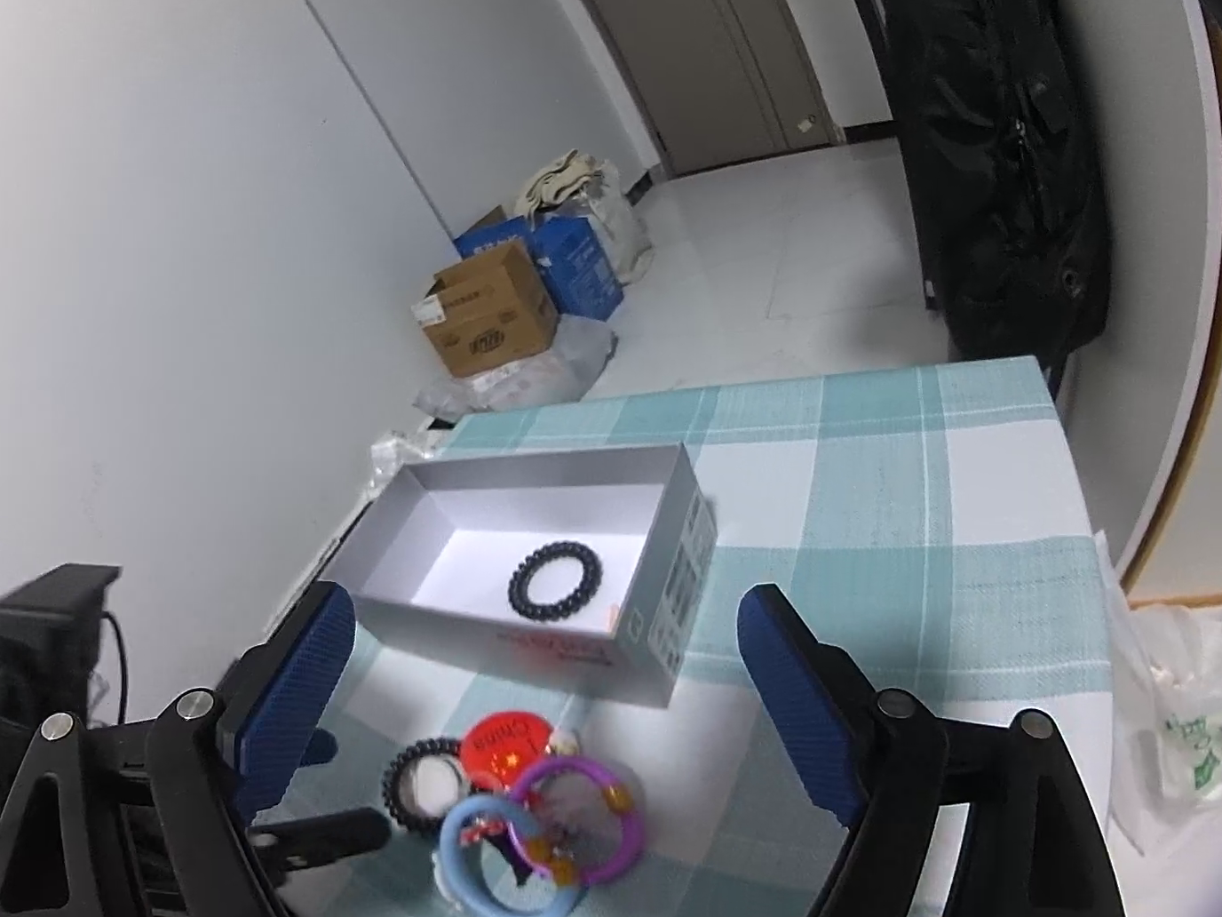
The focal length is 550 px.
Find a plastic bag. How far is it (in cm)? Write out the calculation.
Position in the image: (560, 372)
Edges: (447, 420), (614, 336)
Span in pixels = √((614 − 447)² + (420 − 336)²) = 187 px
Actual span ≈ 43.7 cm
Distance = focal length × actual span ÷ span in pixels = 550 × 43.7 ÷ 187 = 128.5 cm
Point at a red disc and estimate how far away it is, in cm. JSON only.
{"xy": [501, 745], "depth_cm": 20.9}
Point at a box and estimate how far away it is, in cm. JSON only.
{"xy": [427, 565], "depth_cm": 33.2}
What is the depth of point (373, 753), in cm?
23.8
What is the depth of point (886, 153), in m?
1.572
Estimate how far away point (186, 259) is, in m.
0.828
